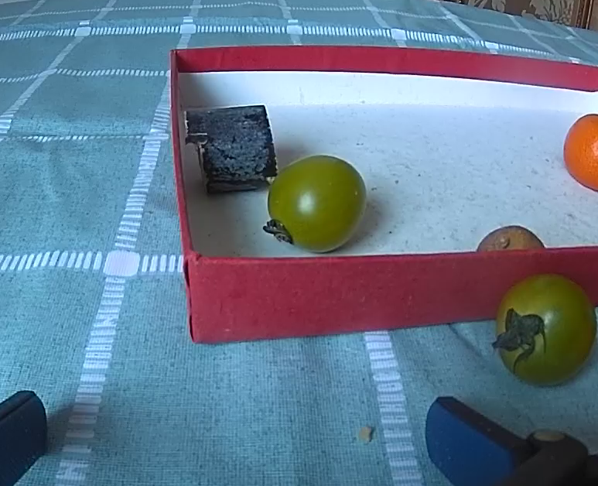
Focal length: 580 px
Question: What's the distance from my viewpoint to the spot at (324, 105)?
Answer: 12.8 in.

Question: camera to the spot at (395, 406) distance pls
Answer: 6.5 in.

Question: The spot at (53, 46) nearer to the lens than the spot at (269, 231)?
Answer: No.

Question: Need the closer of the spot at (315, 203) and the spot at (216, 39) to the camera.
Answer: The spot at (315, 203).

Question: What's the straight distance from the spot at (218, 401) over to the spot at (53, 46)?
Answer: 14.7 in.

Question: What's the distance from my viewpoint to the spot at (218, 401)?
Answer: 6.4 in.

